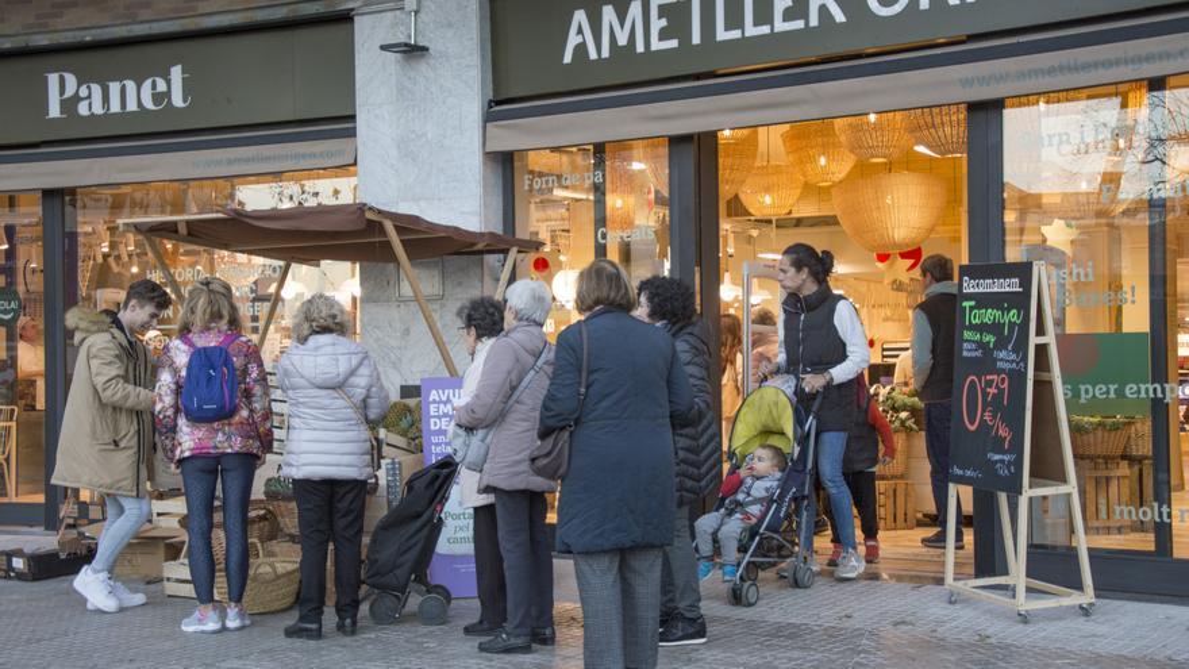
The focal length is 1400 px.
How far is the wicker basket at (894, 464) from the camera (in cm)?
1073.8
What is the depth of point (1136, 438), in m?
7.750
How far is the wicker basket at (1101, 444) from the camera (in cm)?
785.2
